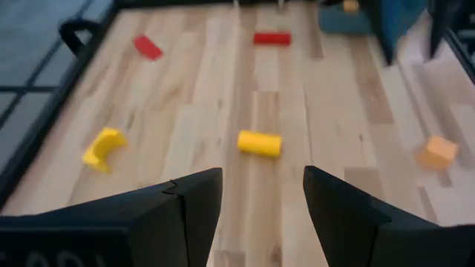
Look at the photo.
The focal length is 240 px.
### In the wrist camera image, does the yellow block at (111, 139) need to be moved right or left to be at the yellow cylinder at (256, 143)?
right

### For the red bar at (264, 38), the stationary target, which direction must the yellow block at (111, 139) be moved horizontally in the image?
right

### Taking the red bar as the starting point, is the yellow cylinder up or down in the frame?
down

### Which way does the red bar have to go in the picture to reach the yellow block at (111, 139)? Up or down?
down

